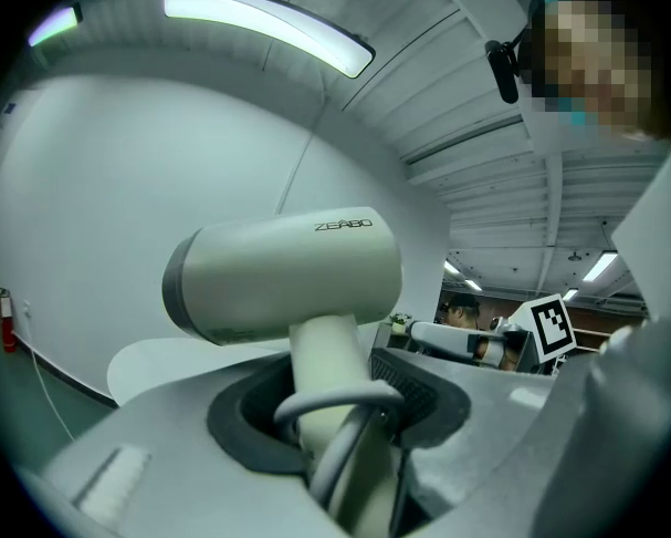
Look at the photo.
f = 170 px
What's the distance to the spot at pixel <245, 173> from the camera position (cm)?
76.2
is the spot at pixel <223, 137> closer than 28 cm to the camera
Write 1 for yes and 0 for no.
0
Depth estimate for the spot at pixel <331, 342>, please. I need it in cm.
8.1
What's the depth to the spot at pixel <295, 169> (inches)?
35.0
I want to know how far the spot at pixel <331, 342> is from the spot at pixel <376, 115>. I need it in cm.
154.5
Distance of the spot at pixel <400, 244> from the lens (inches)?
52.2
